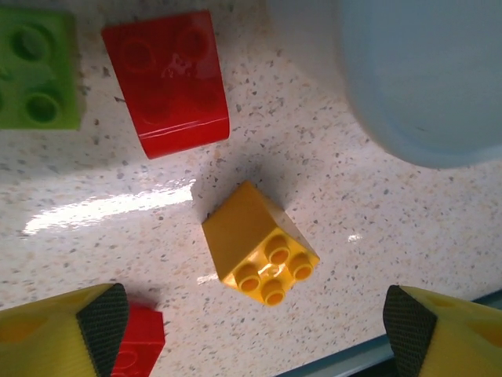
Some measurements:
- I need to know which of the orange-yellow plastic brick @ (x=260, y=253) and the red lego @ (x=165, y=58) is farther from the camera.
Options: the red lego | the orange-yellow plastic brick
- the orange-yellow plastic brick
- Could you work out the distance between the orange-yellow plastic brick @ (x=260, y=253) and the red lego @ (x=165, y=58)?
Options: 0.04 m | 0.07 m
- 0.07 m
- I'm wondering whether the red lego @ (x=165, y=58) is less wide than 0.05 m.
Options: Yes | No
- Yes
